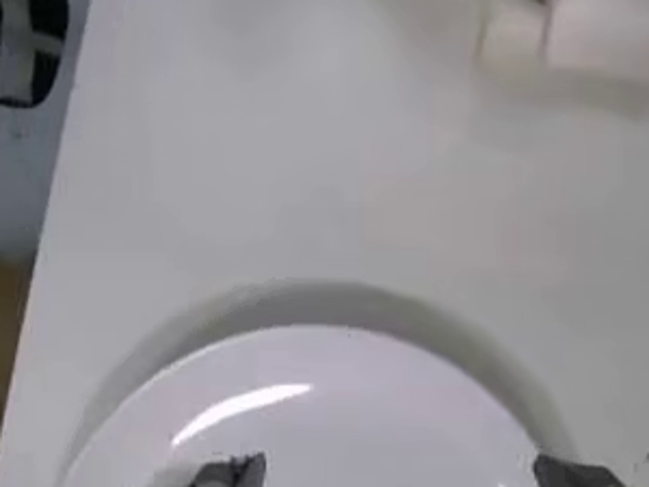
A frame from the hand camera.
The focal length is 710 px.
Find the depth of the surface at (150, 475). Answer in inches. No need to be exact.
Its depth is about 16 in.

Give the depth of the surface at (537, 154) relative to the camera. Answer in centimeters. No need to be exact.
Close to 44 cm.

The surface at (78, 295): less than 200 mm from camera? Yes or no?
No

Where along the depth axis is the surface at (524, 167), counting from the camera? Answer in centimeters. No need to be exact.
Approximately 44 cm.

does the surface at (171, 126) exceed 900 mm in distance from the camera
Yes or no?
No

